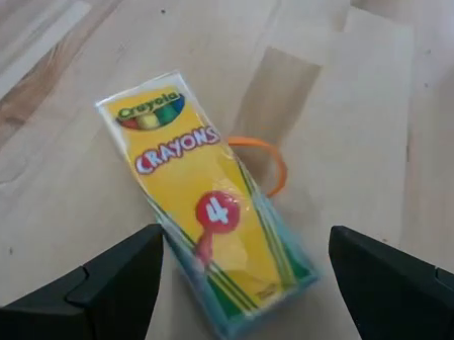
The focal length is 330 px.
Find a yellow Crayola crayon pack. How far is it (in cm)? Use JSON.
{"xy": [247, 266], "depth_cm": 10.6}
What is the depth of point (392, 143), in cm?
16.5
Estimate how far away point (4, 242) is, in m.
0.112
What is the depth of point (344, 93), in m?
0.176
